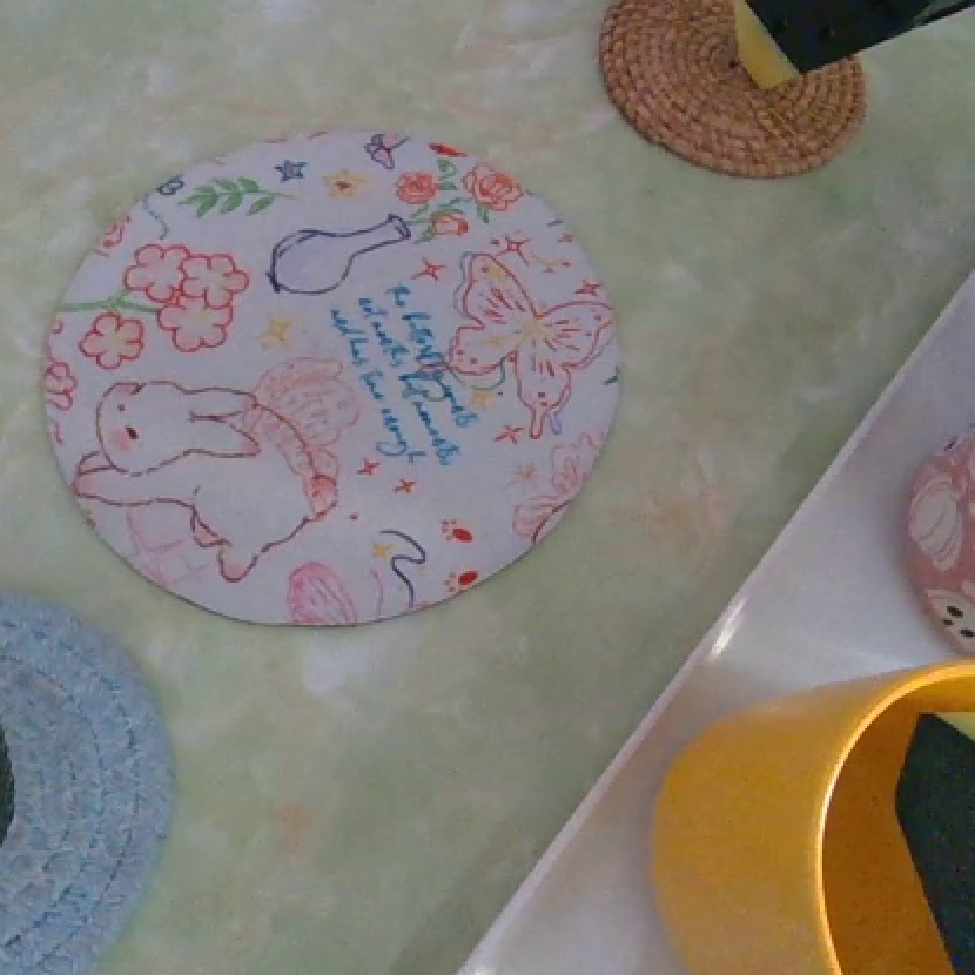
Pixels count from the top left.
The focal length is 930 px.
**Question:** Robot, how far forward along the approach axis is the rabbit at (210, 464) from your fingertips?
**Answer:** 16.5 cm forward.

**Question:** Robot, how far forward along the approach axis is the blue woven coaster at (43, 729) from your fingertips?
**Answer:** 9.9 cm forward.

**Question:** Robot, how far forward along the approach axis is the yellow cup at (769, 837) from your fingertips?
**Answer:** 4.4 cm forward.

**Question:** Tell me whether the rabbit at (210, 464) sits left of the fingers. Reply YES or NO.
**Answer:** YES

**Question:** You're trying to reach the yellow cup at (769, 837). Move left or right?
**Answer:** Right, as far as I can tell.

**Question:** Find the left/right offset of the blue woven coaster at (43, 729) relative to the tips of the gripper.
**Answer:** 10.7 cm left, more or less.

